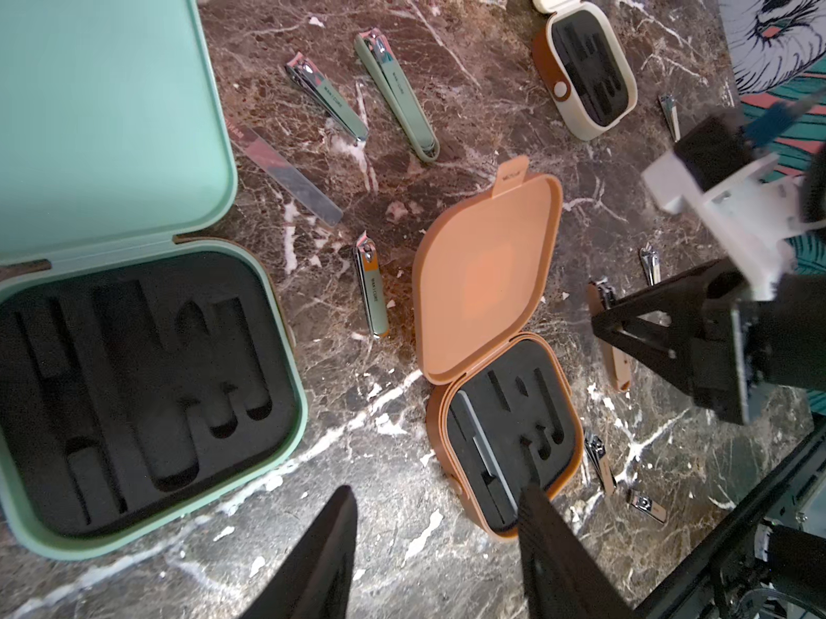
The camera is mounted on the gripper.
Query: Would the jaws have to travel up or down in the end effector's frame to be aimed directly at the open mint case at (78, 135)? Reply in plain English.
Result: In the end effector's frame, pointing straight at the open mint case at (78, 135) requires the gripper to move up.
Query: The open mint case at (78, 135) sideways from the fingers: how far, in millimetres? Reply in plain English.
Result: The lateral offset of the open mint case at (78, 135) from the gripper fingertips is 133 millimetres left.
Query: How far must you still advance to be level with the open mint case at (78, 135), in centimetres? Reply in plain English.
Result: Moving straight along its axis, the tool tip reaches the level of the open mint case at (78, 135) after 8.1 centimetres.
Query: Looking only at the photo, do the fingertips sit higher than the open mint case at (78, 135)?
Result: No.
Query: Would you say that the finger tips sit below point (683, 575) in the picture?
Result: No.
